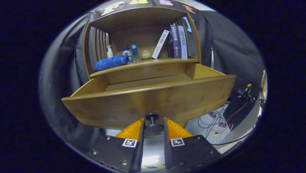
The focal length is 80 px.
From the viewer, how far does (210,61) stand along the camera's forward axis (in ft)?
2.692

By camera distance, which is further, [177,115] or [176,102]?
[177,115]

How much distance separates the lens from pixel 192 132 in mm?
688

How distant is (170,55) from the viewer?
1.551 ft

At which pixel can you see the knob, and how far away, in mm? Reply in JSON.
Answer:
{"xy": [152, 117], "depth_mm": 148}

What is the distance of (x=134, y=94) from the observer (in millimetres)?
125

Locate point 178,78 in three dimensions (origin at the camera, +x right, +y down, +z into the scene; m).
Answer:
(0.123, -0.071, 0.402)

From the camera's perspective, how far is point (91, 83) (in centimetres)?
24.5

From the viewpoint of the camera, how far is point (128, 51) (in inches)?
18.94

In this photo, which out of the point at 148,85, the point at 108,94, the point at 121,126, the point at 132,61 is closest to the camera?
the point at 108,94

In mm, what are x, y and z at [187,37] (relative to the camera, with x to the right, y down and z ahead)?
(184, -347, 325)

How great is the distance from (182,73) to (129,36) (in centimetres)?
53.6

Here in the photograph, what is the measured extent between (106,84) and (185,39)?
0.535 m

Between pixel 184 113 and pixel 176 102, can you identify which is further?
pixel 184 113

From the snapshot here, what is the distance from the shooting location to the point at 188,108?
16.3 centimetres

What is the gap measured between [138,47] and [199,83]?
58.7cm

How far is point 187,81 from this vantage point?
13.3 centimetres

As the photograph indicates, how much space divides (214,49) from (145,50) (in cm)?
94.6
